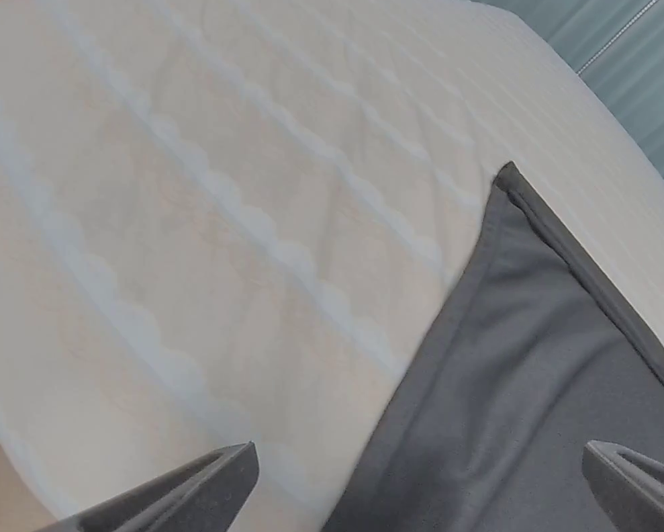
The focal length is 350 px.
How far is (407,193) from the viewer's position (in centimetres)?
24.6

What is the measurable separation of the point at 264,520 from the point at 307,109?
0.254 m

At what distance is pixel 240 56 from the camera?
10.09 inches

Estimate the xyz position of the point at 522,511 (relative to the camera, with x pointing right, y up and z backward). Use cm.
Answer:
(10.1, -14.2, -15.1)

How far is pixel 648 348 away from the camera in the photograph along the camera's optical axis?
27.5 cm

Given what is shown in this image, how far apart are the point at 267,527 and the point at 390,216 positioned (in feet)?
0.612

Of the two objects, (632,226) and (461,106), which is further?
(632,226)

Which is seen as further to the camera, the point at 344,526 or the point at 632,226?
the point at 632,226

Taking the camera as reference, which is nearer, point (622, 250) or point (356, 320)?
point (356, 320)

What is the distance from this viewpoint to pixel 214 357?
0.150 m

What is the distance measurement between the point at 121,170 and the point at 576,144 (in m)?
0.638

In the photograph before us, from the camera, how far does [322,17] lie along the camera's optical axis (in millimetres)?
344

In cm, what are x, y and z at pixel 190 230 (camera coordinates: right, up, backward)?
(-7.1, 1.8, -17.4)

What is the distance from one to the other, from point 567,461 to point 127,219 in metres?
0.295

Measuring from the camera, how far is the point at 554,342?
0.727 feet

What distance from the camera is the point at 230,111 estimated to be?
223mm

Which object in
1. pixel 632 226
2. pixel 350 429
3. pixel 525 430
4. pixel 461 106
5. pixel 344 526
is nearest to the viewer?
pixel 344 526

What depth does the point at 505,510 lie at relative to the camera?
5.87 inches

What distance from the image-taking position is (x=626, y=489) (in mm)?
50

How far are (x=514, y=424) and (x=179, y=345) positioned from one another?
186 millimetres

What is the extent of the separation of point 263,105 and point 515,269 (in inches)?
8.70

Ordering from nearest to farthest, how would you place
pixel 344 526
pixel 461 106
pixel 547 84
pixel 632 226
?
pixel 344 526
pixel 461 106
pixel 632 226
pixel 547 84

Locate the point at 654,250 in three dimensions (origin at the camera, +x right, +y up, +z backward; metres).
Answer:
(0.560, 0.036, -0.446)
